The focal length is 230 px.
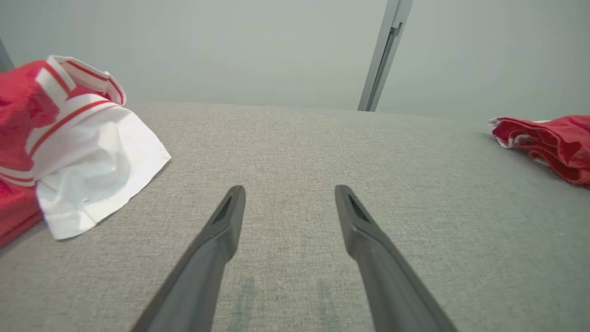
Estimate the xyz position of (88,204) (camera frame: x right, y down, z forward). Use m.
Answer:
(-0.156, 0.021, 0.165)

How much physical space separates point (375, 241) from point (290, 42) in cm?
64.5

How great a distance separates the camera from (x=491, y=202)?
0.742 ft

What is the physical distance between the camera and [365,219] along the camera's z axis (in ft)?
0.28

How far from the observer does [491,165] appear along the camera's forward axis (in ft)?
0.95

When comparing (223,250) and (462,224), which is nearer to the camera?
(223,250)

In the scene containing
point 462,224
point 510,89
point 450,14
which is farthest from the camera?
point 510,89

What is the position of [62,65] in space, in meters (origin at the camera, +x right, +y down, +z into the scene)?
(-0.177, -0.086, 0.160)

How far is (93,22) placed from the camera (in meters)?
0.51

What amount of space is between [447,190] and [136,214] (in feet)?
0.96

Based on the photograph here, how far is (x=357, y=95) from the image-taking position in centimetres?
70.4

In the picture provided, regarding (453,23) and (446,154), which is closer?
(446,154)

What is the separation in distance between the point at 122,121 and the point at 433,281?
0.30 metres

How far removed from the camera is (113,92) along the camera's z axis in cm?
25.3

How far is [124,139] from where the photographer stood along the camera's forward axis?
0.20 metres

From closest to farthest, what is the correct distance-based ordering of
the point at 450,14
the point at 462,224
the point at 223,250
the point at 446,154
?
the point at 223,250 → the point at 462,224 → the point at 446,154 → the point at 450,14

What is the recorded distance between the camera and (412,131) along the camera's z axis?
35.2 cm

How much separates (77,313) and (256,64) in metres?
0.63

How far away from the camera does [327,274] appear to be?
0.505ft

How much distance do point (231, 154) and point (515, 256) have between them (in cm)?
27.8

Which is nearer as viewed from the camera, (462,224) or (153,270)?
(153,270)

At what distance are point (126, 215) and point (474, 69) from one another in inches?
37.36

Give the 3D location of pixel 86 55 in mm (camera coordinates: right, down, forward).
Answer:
(-541, -317, 553)
